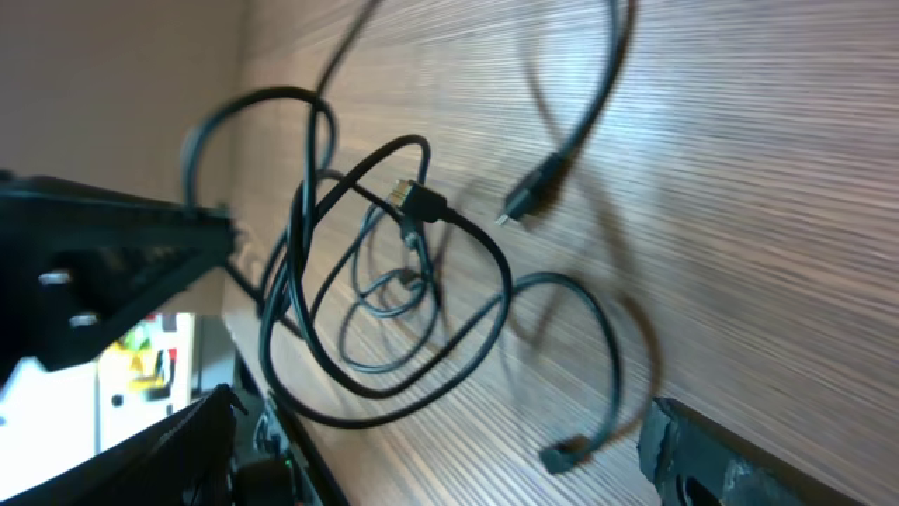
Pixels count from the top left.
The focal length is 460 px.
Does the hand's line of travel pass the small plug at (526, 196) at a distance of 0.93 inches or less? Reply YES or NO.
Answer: NO
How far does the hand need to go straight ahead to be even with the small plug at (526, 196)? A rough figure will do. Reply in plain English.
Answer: Projected onto the approach axis, the distance from the fingertips to the small plug at (526, 196) comes to 7 inches.
